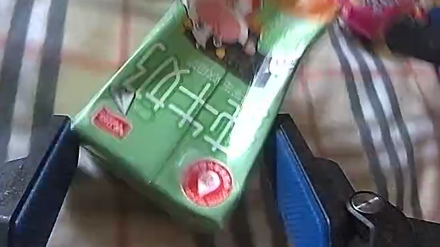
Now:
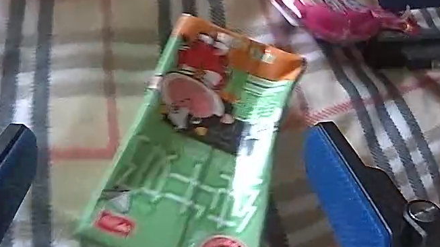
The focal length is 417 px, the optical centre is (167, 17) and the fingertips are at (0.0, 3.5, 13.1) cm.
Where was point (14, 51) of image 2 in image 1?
out of view
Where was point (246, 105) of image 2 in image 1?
[270, 39]
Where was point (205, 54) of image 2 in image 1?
out of view
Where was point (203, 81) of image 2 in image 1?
[233, 7]
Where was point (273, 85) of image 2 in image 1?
[302, 25]
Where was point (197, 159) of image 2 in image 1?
[208, 78]
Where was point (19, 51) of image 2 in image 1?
out of view
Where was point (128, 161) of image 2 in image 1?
[139, 64]
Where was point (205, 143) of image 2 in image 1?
[221, 66]
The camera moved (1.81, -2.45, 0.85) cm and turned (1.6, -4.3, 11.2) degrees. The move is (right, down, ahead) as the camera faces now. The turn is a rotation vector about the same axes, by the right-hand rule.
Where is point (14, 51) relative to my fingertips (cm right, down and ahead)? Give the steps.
In image 1: out of view, so can't triangulate
Depth ≈ 16.2 cm
Right of the camera ≈ -6.2 cm
Down from the camera ≈ 1.4 cm
Offset = (right, down, depth) − fingertips = (-6.2, 1.4, 16.2) − (0.0, 3.5, 13.1) = (-6.2, -2.1, 3.1) cm
Would closing now pinch that exact spot? no
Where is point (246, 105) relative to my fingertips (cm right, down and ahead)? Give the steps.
In image 1: (270, 39)
Lens distortion: small
With the camera's turn undone = (270, 39) rotated by (-1.6, 4.3, -11.2) degrees = (307, 27)
Shift in y = 27 − 105 = -78 px
Pixels from centre = 27 − 17 = 10 px
Depth = (focal length × move down − pixels from centre × move ahead) ÷ shift = (417 × (-2.45) − 10 × 0.85) ÷ (-78) = (-1021.65 − 8.5) ÷ (-78) = -1030.15 ÷ (-78) = 13.2 cm
Right of the camera = (x − centre x) × depth ÷ focal length = (246 − 167) × 13.2 ÷ 417 = 2.5 cm
Down from the camera = (y − centre y) × depth ÷ focal length = (105 − 17) × 13.2 ÷ 417 = 2.8 cm
Offset = (right, down, depth) − fingertips = (2.5, 2.8, 13.2) − (0.0, 3.5, 13.1) = (2.5, -0.7, 0.1) cm
Would closing now pinch that exact spot? maybe
